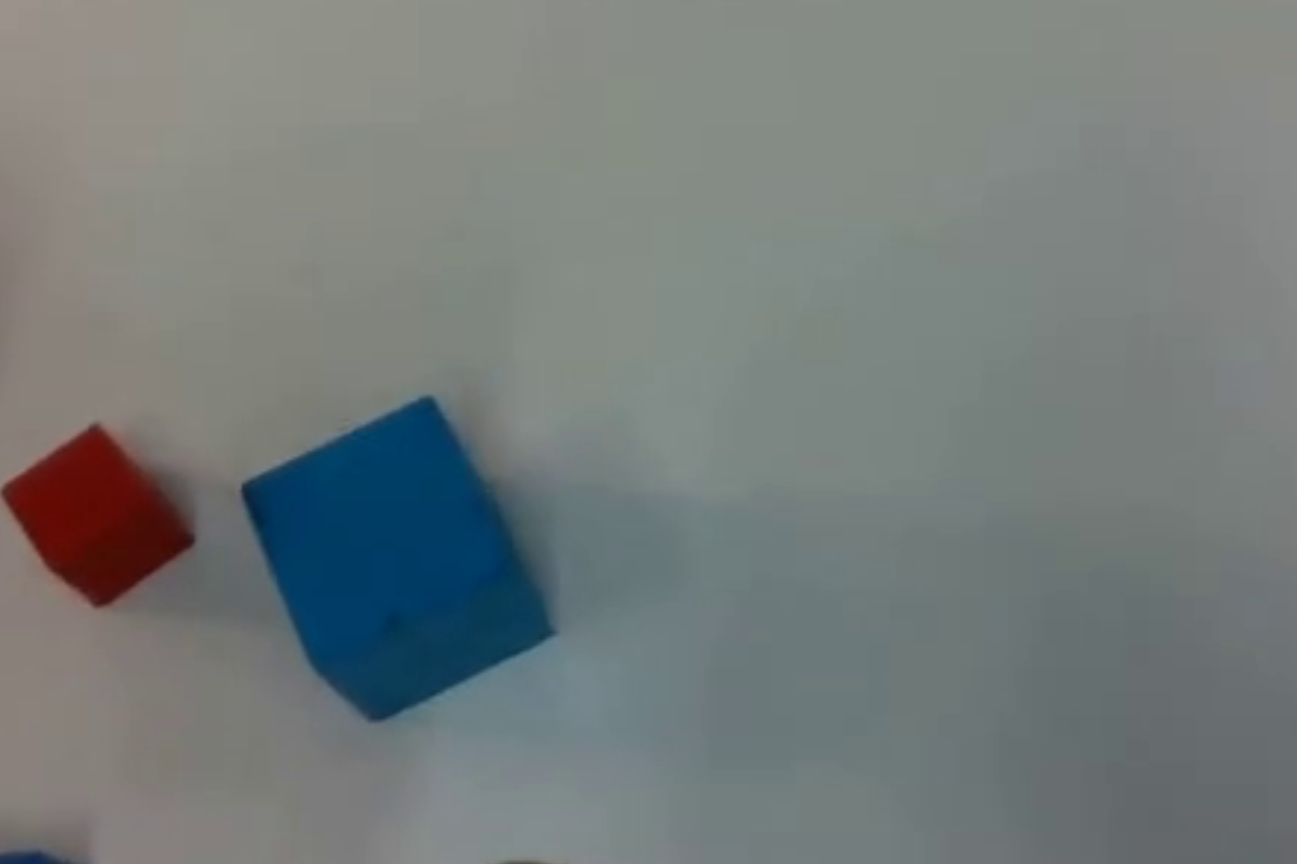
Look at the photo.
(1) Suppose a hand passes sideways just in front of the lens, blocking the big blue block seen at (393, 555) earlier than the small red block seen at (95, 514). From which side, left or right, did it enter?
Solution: right
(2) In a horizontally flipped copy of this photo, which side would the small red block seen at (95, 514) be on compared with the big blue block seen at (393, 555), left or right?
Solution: right
